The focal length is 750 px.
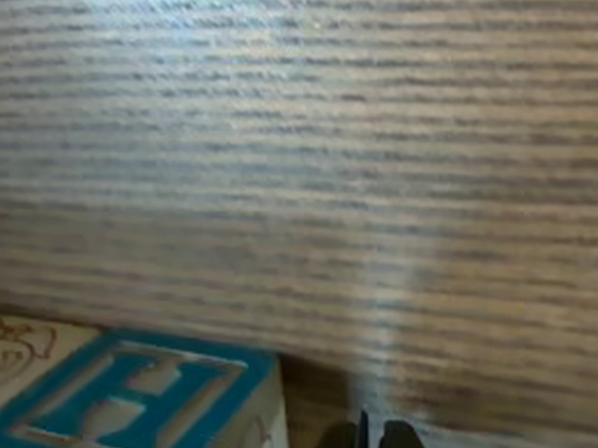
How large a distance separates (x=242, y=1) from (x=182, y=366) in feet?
0.170

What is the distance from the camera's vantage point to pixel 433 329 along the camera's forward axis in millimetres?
98

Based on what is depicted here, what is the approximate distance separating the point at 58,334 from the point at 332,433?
0.053 metres

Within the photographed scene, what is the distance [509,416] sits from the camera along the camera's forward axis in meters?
0.098

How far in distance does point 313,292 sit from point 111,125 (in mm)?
37

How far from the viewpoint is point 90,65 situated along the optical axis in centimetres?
10.4

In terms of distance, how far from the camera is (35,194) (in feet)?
0.383

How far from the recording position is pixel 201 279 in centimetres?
11.0

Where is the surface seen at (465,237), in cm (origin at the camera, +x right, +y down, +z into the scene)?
(2.1, 0.2, 9.1)

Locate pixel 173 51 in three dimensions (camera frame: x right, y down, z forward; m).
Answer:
(-0.016, -0.023, 0.098)

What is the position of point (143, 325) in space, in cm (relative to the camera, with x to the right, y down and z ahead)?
(-2.3, 1.5, 11.8)

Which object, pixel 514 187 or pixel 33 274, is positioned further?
pixel 33 274

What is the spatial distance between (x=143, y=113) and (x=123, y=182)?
0.012m

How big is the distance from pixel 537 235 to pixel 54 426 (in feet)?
0.212

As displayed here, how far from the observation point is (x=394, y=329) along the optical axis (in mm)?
100

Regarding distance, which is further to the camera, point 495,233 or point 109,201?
point 109,201

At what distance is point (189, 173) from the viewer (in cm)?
10.4

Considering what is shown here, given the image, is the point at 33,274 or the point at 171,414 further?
the point at 33,274

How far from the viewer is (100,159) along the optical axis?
110 mm

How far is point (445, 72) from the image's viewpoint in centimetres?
8.5

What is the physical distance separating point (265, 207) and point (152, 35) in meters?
0.027
